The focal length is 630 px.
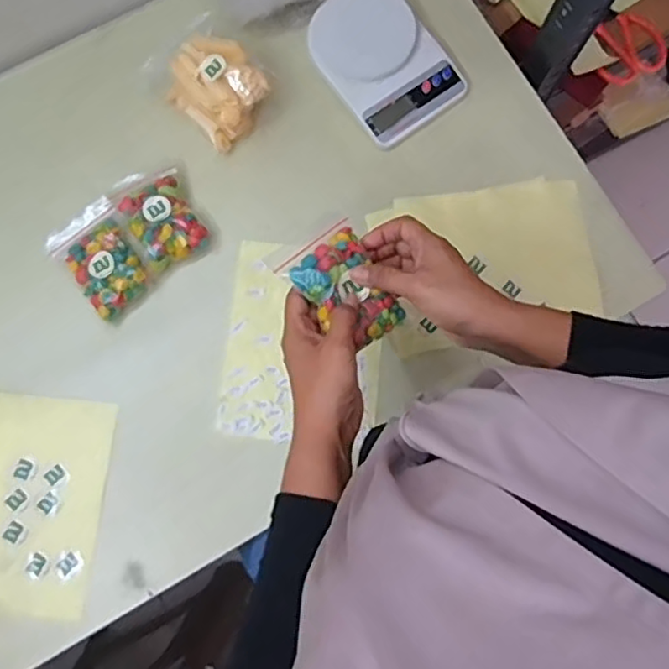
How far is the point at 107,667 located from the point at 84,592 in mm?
760

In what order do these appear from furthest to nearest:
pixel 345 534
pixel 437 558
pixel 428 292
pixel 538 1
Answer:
pixel 538 1, pixel 428 292, pixel 345 534, pixel 437 558

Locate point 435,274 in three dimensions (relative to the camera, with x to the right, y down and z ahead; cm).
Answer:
(8.0, -4.8, 49.2)

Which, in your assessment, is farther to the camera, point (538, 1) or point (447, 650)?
point (538, 1)

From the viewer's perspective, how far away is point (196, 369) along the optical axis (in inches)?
26.93

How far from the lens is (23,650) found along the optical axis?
0.65m

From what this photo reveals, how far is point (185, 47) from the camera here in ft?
2.20

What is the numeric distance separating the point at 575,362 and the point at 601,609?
26.2cm

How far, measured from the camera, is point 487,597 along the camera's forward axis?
25.4 cm

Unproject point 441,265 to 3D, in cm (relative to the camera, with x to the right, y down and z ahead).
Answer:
(8.5, -5.5, 49.3)

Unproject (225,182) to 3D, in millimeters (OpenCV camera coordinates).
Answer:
(-122, -171, 691)

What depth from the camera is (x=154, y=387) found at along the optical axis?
2.229 ft

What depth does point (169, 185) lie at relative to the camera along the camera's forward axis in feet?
2.23

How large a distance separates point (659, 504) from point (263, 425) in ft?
1.56

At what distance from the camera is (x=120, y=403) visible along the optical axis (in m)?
0.68

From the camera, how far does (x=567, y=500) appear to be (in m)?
0.27

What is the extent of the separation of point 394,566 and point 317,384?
0.21m

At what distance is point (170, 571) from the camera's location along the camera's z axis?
65.8 cm

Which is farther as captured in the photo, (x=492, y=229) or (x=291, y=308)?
(x=492, y=229)

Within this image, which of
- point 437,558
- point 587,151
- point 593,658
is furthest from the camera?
point 587,151

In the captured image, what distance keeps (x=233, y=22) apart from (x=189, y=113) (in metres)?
0.12

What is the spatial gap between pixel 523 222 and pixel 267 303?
297mm

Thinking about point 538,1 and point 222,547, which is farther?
point 538,1
